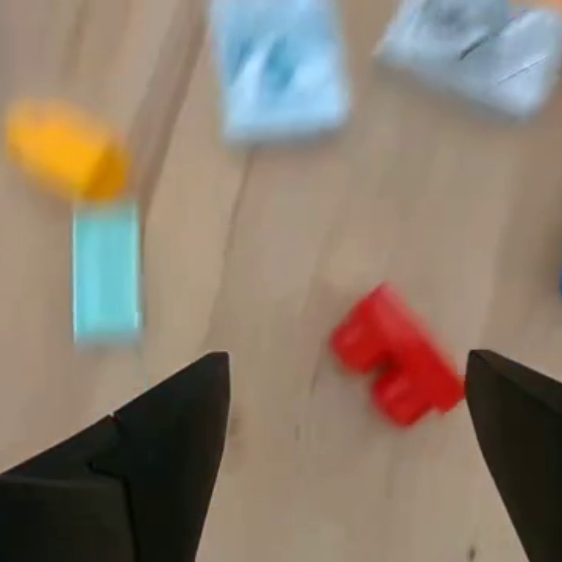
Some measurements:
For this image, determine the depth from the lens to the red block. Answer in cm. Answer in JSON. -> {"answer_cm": 23}
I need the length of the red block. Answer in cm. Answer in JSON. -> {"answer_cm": 6}
